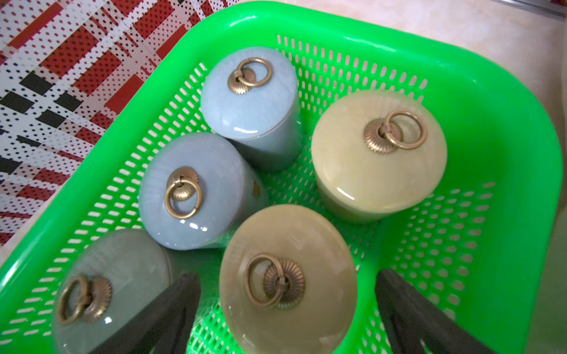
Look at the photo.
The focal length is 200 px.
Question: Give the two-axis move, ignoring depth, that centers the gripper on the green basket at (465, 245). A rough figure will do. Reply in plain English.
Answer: Shift 101 mm to the right and 5 mm up.

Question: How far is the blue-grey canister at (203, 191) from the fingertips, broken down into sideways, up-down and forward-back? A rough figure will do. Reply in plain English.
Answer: That's 54 mm to the left, 20 mm up and 49 mm forward.

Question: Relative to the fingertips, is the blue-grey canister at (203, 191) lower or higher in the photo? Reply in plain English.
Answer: In the photo, the blue-grey canister at (203, 191) appears higher than the fingertips.

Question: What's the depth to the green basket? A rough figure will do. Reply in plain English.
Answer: Roughly 110 mm from the viewpoint.

